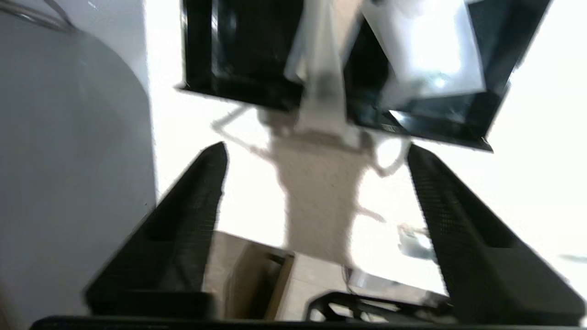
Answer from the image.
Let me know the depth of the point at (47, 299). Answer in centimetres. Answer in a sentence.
The point at (47, 299) lies at roughly 102.3 cm from the camera.
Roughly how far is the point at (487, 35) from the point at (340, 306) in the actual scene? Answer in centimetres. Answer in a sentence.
As the crow flies, the point at (487, 35) to the point at (340, 306) is 39.9 cm.
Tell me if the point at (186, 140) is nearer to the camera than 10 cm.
No.
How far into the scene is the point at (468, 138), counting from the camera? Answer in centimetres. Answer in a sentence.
In this image, the depth of the point at (468, 138) is roughly 18.6 cm.
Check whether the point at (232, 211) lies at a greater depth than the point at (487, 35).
Yes.
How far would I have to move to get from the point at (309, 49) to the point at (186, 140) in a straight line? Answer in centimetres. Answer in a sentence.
The direct distance between the point at (309, 49) and the point at (186, 140) works out to 16.1 cm.
